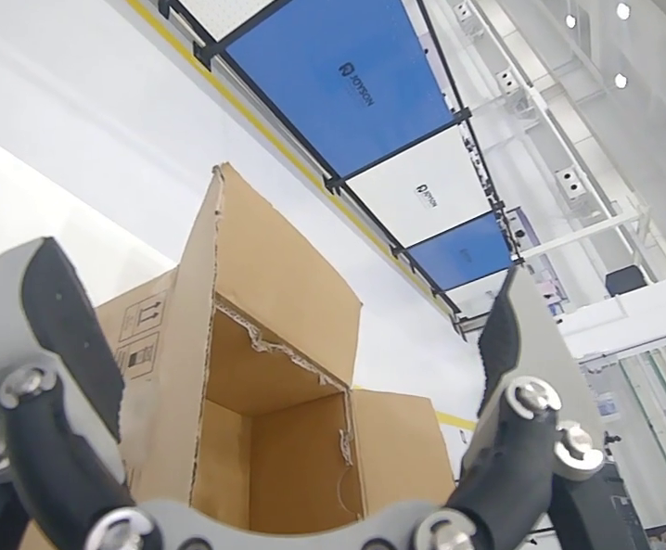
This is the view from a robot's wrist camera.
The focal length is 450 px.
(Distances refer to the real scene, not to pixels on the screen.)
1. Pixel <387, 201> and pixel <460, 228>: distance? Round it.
94 cm
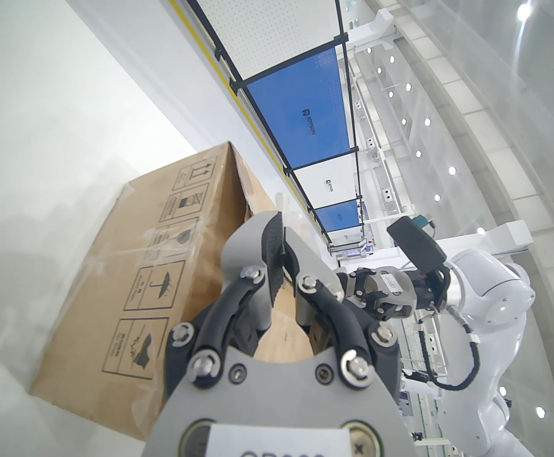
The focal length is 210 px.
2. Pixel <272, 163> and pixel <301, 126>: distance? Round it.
58 cm
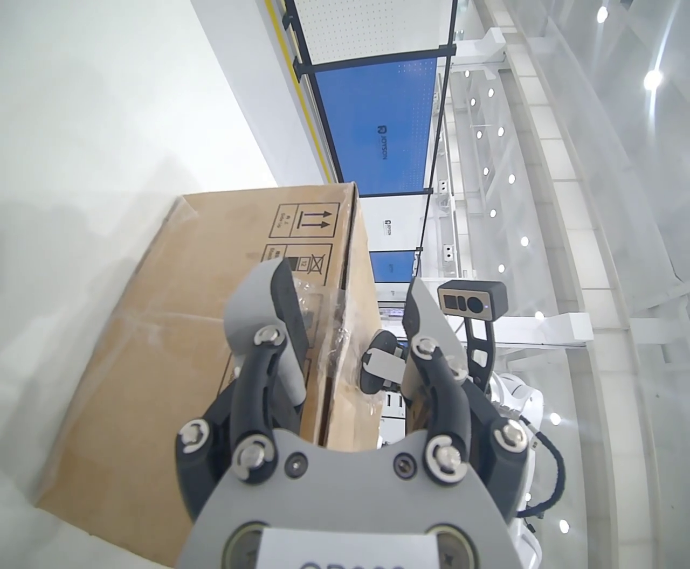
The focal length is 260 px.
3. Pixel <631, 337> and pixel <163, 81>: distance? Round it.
819 cm
